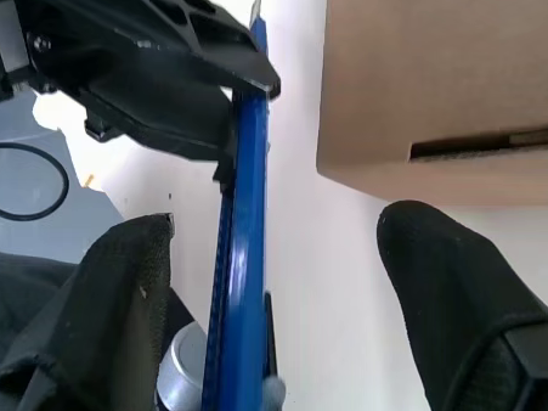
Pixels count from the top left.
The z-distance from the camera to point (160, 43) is 0.107 metres.
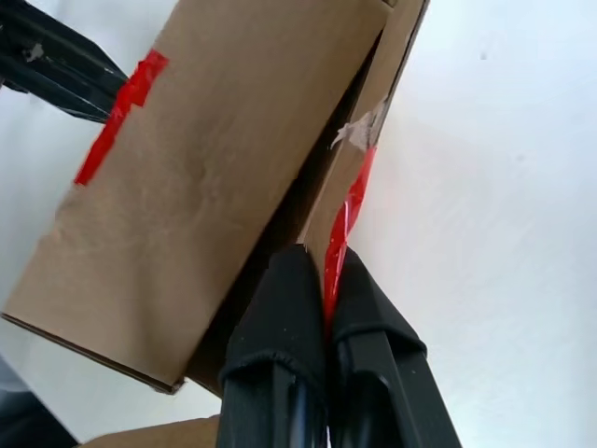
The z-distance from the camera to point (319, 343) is 0.061 metres.
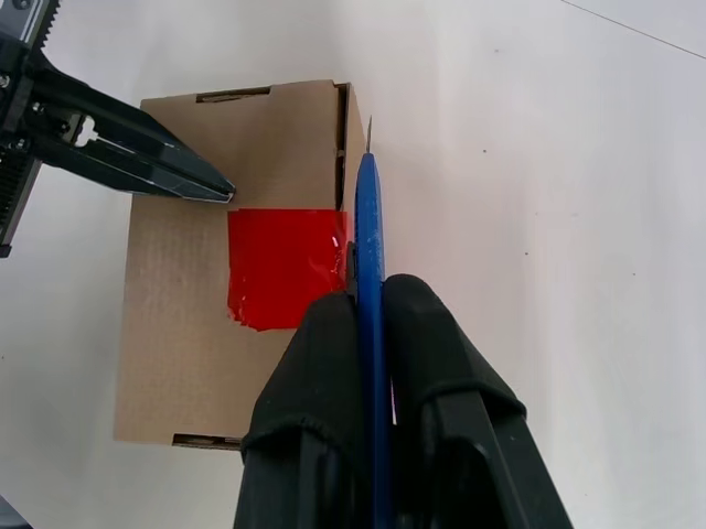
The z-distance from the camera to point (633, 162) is 0.217 metres.
